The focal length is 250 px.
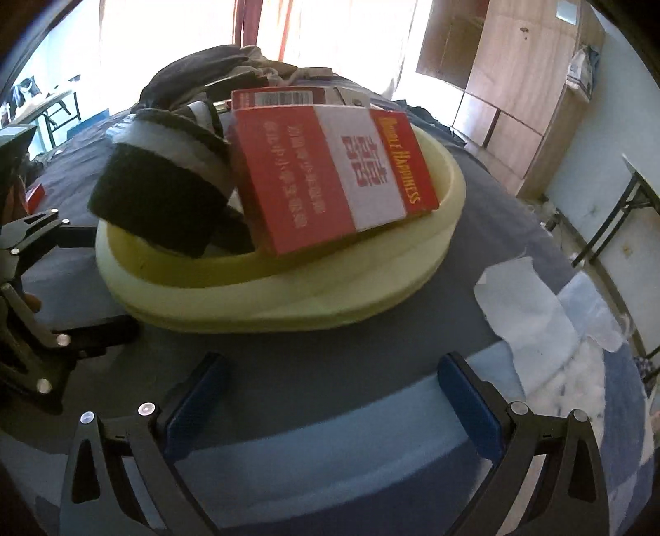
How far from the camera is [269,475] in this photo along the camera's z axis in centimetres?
8.6

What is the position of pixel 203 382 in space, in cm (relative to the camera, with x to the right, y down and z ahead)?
(-5.1, 4.0, 8.6)

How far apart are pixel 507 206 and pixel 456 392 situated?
21.1cm

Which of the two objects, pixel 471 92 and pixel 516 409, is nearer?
pixel 516 409

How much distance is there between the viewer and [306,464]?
3.61 inches

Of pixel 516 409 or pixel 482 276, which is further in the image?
pixel 482 276

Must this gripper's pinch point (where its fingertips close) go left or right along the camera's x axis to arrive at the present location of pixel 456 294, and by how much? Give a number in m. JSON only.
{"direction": "right", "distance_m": 0.078}

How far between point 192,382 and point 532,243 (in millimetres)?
267

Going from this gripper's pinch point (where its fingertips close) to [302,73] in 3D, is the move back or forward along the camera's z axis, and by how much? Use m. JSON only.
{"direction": "forward", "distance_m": 0.256}

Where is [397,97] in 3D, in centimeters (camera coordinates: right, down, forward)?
(53.3, -150.4, 164.9)

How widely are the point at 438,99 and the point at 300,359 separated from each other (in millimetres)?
2198

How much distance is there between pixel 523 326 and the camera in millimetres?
127

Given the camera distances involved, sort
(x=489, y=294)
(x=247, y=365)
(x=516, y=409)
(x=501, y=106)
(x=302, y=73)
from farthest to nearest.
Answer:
1. (x=501, y=106)
2. (x=302, y=73)
3. (x=489, y=294)
4. (x=247, y=365)
5. (x=516, y=409)

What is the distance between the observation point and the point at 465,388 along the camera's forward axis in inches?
3.32

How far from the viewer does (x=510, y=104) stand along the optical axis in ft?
3.232

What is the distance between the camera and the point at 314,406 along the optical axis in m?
0.109

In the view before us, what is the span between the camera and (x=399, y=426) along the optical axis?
4.03 inches

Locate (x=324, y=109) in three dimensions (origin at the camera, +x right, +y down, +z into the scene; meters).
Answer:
(-0.003, -0.062, 0.077)

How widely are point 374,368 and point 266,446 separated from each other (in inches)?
2.58

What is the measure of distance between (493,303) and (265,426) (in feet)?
0.502

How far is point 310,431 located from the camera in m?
0.102

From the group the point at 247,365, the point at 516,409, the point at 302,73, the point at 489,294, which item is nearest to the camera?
the point at 516,409

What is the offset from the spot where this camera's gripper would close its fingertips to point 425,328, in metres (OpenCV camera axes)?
(0.052, -0.010, 0.006)

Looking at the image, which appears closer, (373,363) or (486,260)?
(373,363)

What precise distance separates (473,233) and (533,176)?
160.2 centimetres

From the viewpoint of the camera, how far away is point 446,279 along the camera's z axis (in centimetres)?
15.6

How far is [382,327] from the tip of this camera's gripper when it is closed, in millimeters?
29
